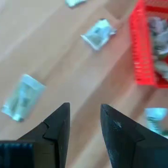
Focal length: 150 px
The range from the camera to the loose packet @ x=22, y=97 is 22cm.
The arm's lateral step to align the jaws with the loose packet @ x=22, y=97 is 8cm to the left.
